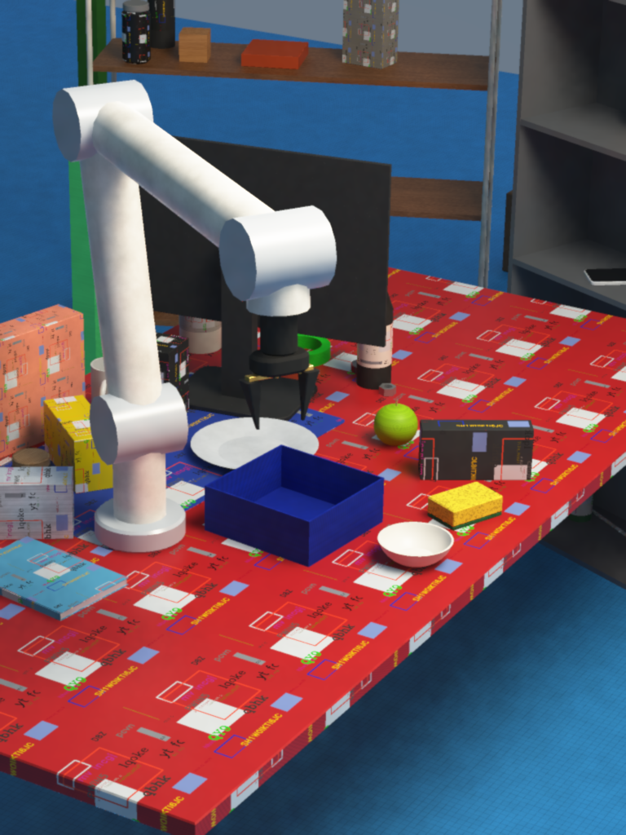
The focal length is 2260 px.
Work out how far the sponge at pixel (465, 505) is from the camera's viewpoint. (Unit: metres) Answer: ~3.38 meters
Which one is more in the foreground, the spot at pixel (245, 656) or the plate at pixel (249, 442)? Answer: The spot at pixel (245, 656)
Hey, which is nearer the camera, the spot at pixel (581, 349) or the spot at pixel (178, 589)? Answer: The spot at pixel (178, 589)
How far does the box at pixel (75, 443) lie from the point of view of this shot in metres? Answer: ~3.43 meters
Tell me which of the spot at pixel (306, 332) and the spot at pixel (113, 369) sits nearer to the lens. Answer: The spot at pixel (113, 369)
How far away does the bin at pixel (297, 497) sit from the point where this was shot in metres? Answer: ~3.47 meters
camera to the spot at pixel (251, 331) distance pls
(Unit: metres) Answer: ~3.74 meters
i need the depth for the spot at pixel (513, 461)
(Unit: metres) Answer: ~3.53 meters
